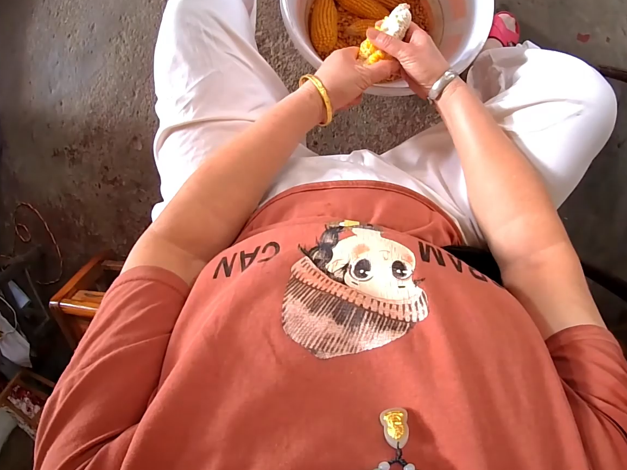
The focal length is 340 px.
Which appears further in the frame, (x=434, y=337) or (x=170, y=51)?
(x=170, y=51)

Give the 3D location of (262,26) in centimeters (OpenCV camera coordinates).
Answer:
(-13.1, -48.9, 67.4)

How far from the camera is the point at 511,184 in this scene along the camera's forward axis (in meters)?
0.29

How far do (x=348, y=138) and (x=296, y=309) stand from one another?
66.6 centimetres

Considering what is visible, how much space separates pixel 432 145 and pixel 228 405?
390 mm

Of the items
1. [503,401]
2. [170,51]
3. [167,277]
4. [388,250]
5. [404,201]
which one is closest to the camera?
[503,401]

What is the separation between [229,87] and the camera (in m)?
0.39

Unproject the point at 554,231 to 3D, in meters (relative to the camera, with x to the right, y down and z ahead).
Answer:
(0.239, -0.002, 0.271)

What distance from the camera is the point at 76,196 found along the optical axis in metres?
0.90

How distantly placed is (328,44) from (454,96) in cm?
35.0

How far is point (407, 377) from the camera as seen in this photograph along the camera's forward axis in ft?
0.54

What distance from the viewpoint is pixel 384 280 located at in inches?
8.54

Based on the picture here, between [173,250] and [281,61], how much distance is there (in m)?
0.61

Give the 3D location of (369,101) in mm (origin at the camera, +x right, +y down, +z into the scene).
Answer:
(130, -318, 744)

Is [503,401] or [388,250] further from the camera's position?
[388,250]

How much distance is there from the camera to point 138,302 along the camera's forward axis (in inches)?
8.87

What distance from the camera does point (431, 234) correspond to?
312mm

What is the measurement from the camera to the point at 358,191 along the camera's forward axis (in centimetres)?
32.1

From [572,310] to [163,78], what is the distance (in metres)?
0.52

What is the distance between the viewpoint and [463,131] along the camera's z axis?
1.097 feet

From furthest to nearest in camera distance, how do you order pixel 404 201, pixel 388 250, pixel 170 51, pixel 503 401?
pixel 170 51, pixel 404 201, pixel 388 250, pixel 503 401

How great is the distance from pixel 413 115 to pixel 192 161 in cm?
56.4

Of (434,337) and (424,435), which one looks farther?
(434,337)
